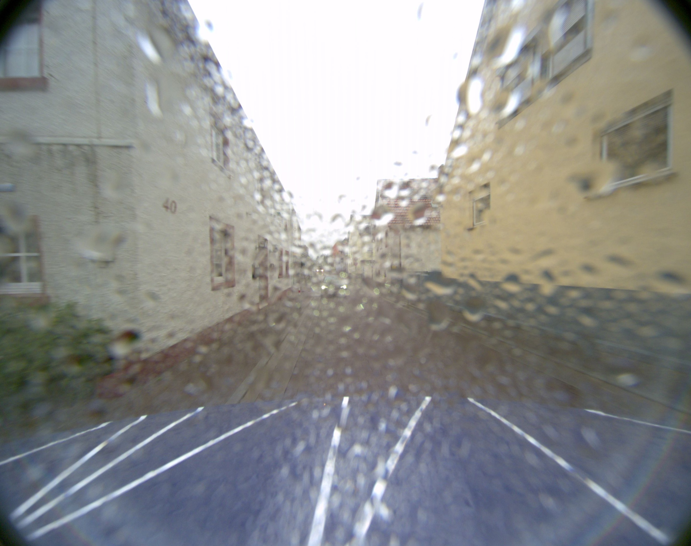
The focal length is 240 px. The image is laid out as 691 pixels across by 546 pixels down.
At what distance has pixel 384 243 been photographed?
68.5ft

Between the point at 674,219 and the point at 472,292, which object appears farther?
the point at 472,292

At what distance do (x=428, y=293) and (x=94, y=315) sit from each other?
10.6 metres

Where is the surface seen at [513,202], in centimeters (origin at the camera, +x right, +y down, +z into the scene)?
(412, -181, 601)

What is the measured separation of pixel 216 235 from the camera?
5717mm

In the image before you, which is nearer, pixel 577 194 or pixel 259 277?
pixel 577 194

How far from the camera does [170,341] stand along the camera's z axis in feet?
12.9

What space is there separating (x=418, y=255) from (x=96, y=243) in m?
17.9

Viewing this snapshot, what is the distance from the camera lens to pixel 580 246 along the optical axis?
14.8 ft

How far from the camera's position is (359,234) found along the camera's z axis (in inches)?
1689

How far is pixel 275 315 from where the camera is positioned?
924 centimetres

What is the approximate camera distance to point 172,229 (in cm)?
402

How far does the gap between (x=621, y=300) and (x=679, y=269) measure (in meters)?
0.80

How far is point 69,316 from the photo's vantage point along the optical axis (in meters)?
3.10

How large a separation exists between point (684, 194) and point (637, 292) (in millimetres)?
1442

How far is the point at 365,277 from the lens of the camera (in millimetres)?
37277

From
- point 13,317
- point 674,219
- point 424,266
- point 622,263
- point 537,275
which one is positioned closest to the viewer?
point 13,317

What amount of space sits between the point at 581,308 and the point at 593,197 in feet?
6.54

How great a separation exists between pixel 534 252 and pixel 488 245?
4.96 feet

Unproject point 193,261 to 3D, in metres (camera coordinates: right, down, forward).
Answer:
(-2.93, -0.27, 4.63)

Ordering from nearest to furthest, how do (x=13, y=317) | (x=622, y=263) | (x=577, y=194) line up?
(x=13, y=317)
(x=622, y=263)
(x=577, y=194)

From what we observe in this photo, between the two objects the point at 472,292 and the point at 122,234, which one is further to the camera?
the point at 472,292

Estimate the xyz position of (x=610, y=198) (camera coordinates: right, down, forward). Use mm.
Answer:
(4344, -1268, 3996)
